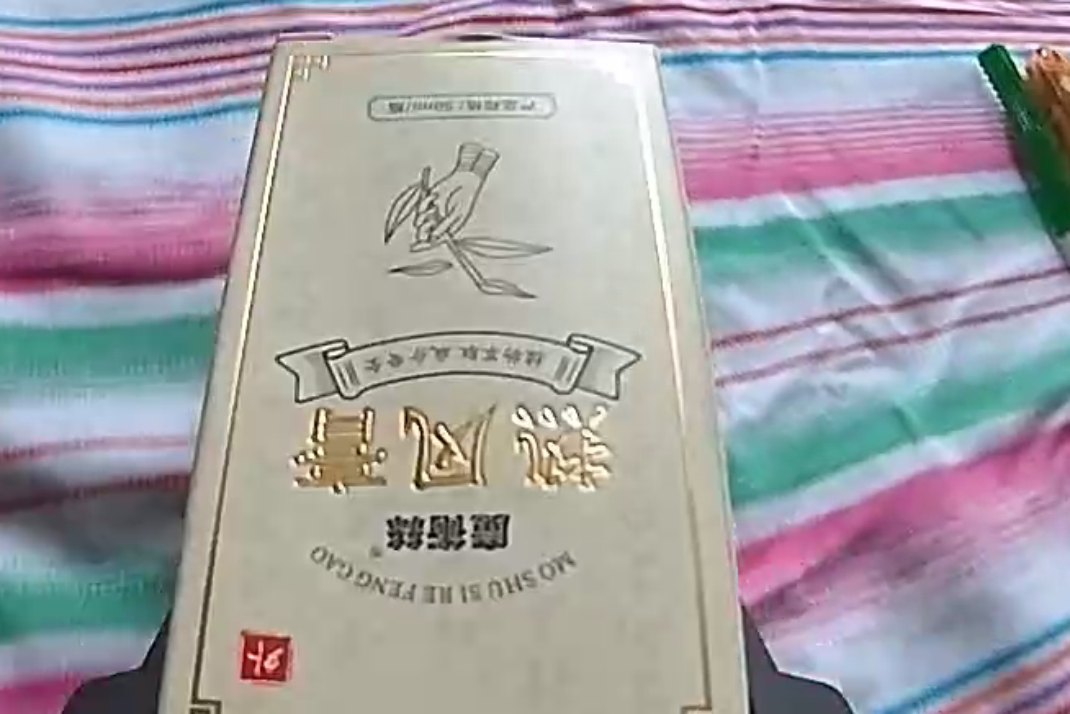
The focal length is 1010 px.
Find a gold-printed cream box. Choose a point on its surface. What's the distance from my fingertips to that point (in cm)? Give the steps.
Where the fingertips would meet: at (452, 584), depth: about 13.1 cm
Gold-printed cream box: at (454, 629), depth: about 8.2 cm
Ahead = object depth - fingertip depth = 8.2 - 13.1 = -4.9 cm
Right of the fingertips: about 0.0 cm
Down from the fingertips: about -0.9 cm
Straight-line distance = sqrt(ahead^2 + right^2 + down^2) = sqrt((-4.9)^2 + 0.0^2 + (-0.9)^2) = 5.0 cm
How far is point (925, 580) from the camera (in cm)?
16.6
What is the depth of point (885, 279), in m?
0.204
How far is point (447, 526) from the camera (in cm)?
8.7
